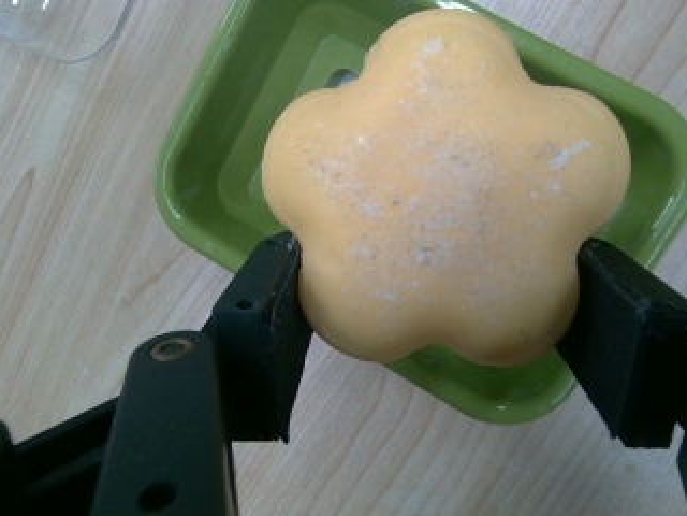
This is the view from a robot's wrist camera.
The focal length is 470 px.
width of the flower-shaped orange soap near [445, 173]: 2.1 inches
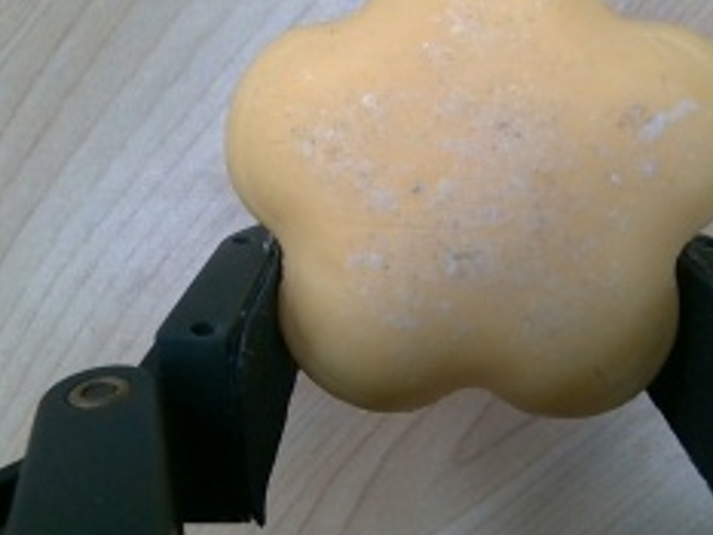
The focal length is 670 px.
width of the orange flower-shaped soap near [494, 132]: 2.1 inches
